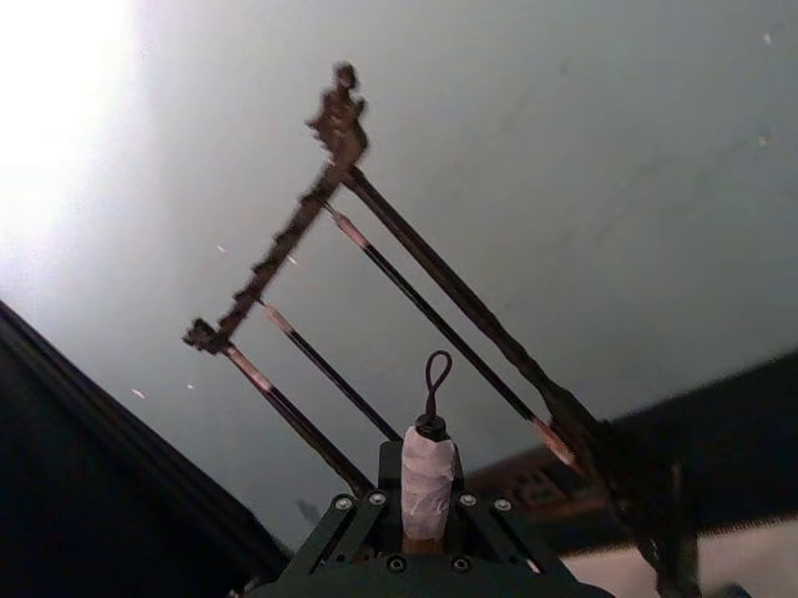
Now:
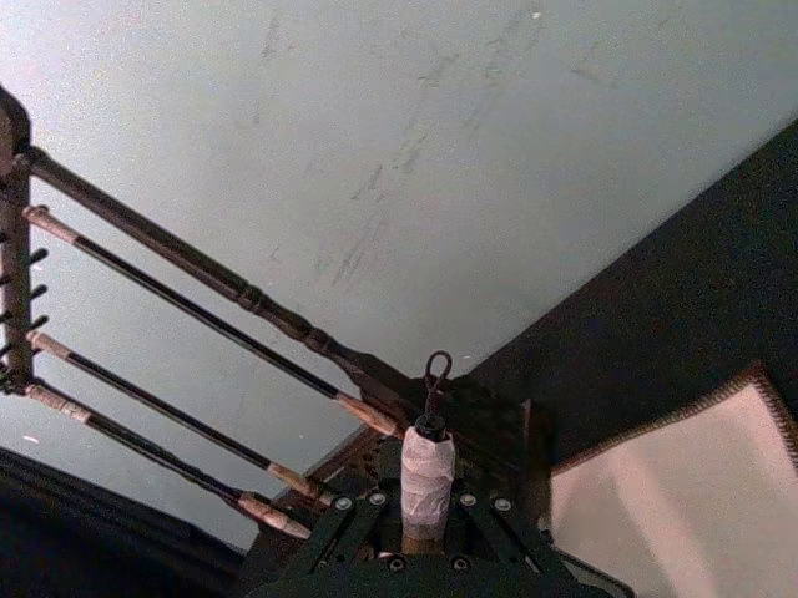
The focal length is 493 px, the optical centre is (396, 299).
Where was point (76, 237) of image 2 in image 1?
[368, 245]
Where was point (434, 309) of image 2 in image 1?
[575, 364]
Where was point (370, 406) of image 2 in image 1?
[557, 435]
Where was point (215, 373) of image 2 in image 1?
hidden
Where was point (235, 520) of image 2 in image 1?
[294, 516]
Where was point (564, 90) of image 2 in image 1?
[769, 202]
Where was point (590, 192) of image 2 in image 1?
[766, 293]
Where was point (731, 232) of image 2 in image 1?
out of view
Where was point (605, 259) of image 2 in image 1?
[761, 355]
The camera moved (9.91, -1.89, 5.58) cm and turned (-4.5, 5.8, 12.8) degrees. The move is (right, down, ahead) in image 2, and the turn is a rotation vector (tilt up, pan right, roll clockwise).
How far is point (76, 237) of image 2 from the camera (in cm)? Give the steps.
Match in image 1: (368, 245)
Lens distortion: small
Without the rotation = (368, 245) rotated by (4.5, -5.8, -12.8) degrees = (301, 218)
Disparity in x = 301 - 76 = 225 px
Pixels from centre = 301 - 396 = -95 px
Depth = (focal length × move right - pixels from centre × move ahead) / disparity = (493 × 9.91 - (-95) × 5.58) / 225 = (4885.63 - (-530.1)) / 225 = 5415.73 / 225 = 24.1 cm
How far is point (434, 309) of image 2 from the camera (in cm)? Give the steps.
Match in image 1: (575, 364)
Lens distortion: small
Without the rotation = (575, 364) rotated by (4.5, -5.8, -12.8) degrees = (525, 290)
Disparity in x = 525 - 434 = 91 px
Pixels from centre = 525 - 396 = 129 px
Depth = (focal length × move right - pixels from centre × move ahead) / disparity = (493 × 9.91 - 129 × 5.58) / 91 = (4885.63 - 719.82) / 91 = 4165.81 / 91 = 45.8 cm
